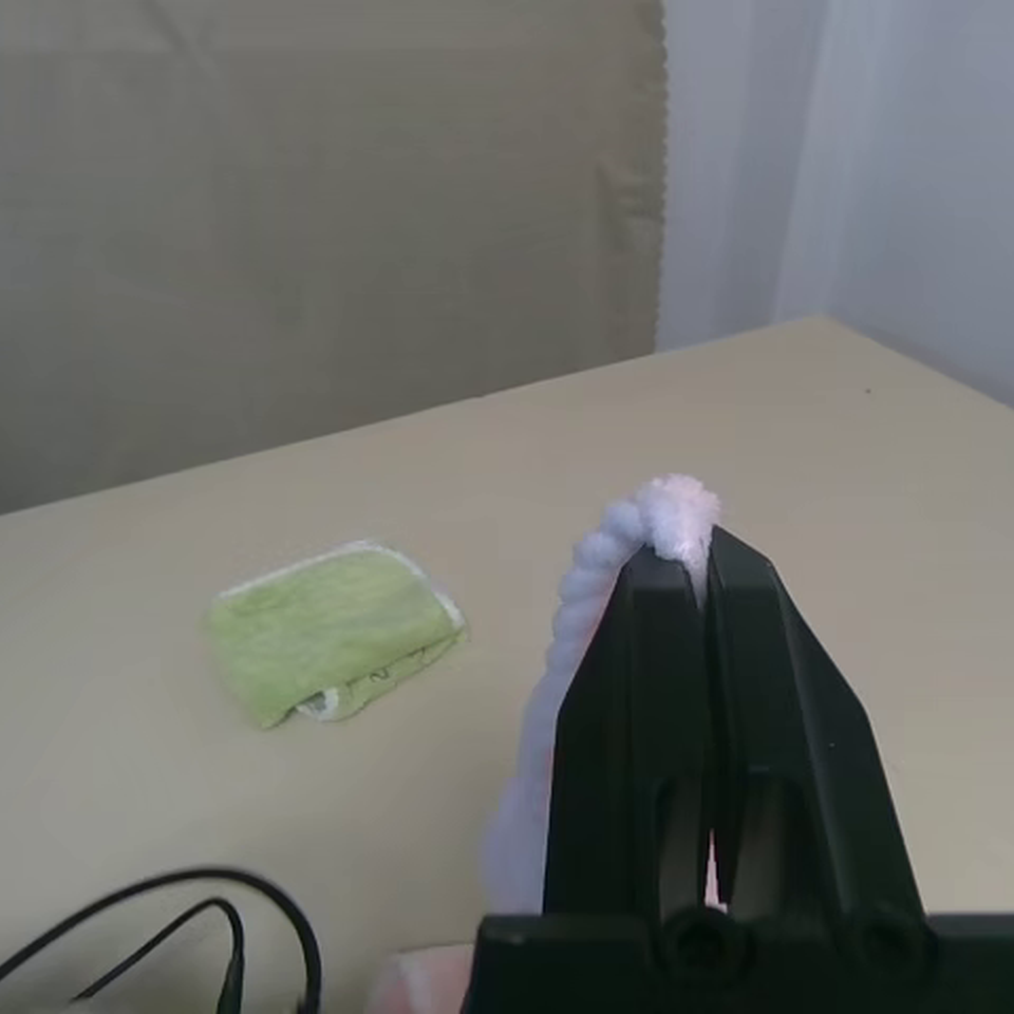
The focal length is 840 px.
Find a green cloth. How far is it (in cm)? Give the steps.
Location: (322, 634)
Opposite edges: (223, 678), (440, 594)
Apparent size = √((440 − 223)² + (678 − 594)²) = 233 px
Real size ≈ 16.3 cm
Depth = focal length × real size ÷ apparent size = 840 × 16.3 ÷ 233 = 58.8 cm
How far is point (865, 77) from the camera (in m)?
1.091
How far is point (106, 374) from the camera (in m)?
1.219
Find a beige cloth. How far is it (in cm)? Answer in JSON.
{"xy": [260, 222], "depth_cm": 121.8}
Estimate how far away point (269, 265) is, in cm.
125.6
